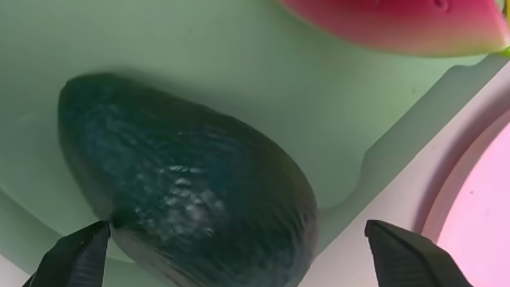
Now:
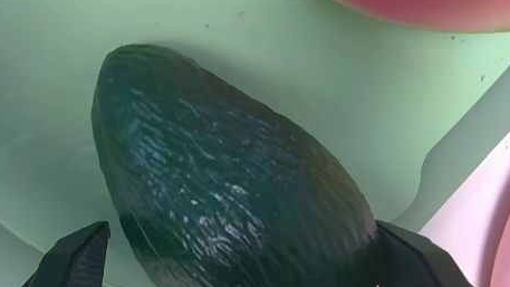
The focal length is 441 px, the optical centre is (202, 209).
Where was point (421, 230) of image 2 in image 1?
[361, 215]
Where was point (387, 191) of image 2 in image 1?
[332, 181]
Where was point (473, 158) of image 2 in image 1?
[405, 156]
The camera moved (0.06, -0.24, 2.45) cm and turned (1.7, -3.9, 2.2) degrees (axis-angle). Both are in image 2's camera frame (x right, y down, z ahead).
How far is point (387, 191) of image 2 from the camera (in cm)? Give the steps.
Match in image 1: (332, 181)
Lens distortion: small
Without the rotation = (332, 181) rotated by (-1.7, 3.9, -2.2) degrees = (364, 188)
Disparity in x = 364 − 387 = -23 px
Pixels from centre = 364 − 202 = 162 px
Depth = (focal length × move right − pixels from centre × move ahead) / disparity = (441 × 0.06 − 162 × 2.45) / (-23) = (26.46 − 396.9) / (-23) = -370.44 / (-23) = 16.1 cm
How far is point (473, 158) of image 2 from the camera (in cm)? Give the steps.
Match in image 1: (405, 156)
Lens distortion: small
Without the rotation = (405, 156) rotated by (-1.7, 3.9, -2.2) degrees = (440, 159)
Disparity in x = 440 − 473 = -33 px
Pixels from centre = 440 − 202 = 238 px
Depth = (focal length × move right − pixels from centre × move ahead) / disparity = (441 × 0.06 − 238 × 2.45) / (-33) = (26.46 − 583.1) / (-33) = -556.64 / (-33) = 16.9 cm
